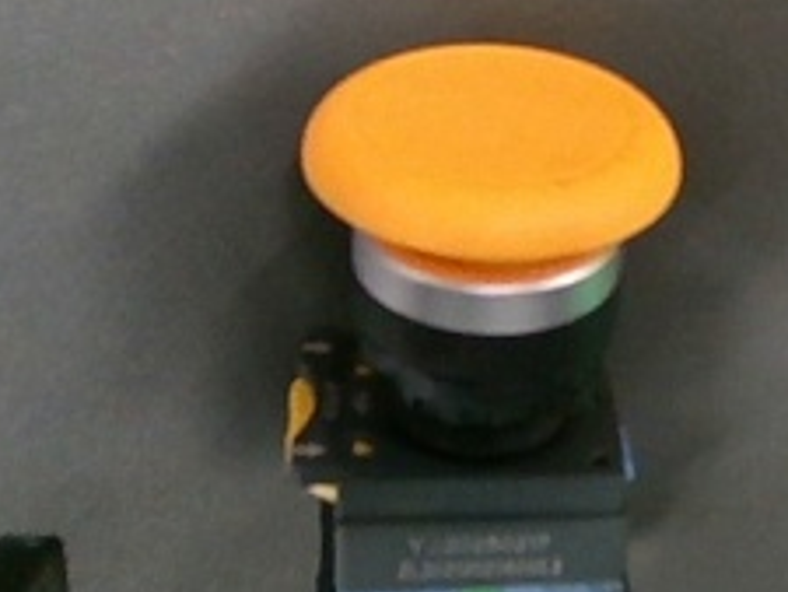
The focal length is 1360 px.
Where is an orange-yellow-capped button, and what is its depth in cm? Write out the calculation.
Position in the image: (513, 155)
Edges: (302, 157), (677, 157)
Size in the image = 677 - 302 = 375 px
Actual size: about 3.8 cm
Distance = focal length * actual size / size in the image = 1360 * 3.8 / 375 = 13.8 cm
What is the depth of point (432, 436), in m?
0.146
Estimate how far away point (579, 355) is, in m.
0.144
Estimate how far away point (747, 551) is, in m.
0.194
